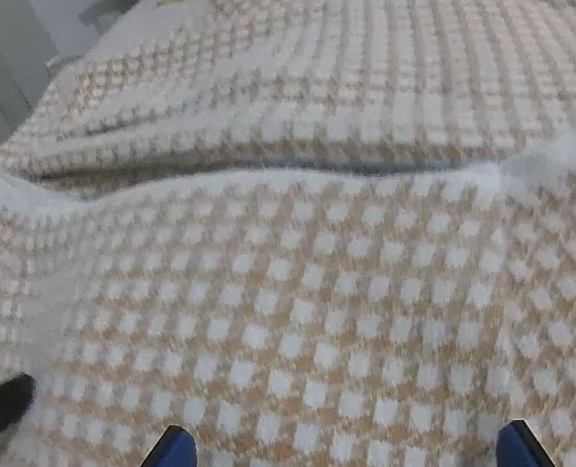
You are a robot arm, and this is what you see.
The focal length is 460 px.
Input: How far from the camera would you say the spot at <518, 163> is?
Output: 15.5 centimeters.
Input: Between the spot at <342, 249> and the spot at <530, 393>, which is further from where the shot was taken?
Output: The spot at <342, 249>.
Input: Next: the spot at <237, 51> or the spot at <283, 134>, which is closer to the camera?
Output: The spot at <283, 134>.
Input: How far does the spot at <553, 11> lie from the point of view of this shot?
Output: 22.1 centimeters.
Input: Let me know the depth of the spot at <11, 284>.
Output: 22.2 centimeters.
Input: How far is it from the spot at <11, 284> over to the spot at <283, 134>?
Output: 16.9 centimeters.
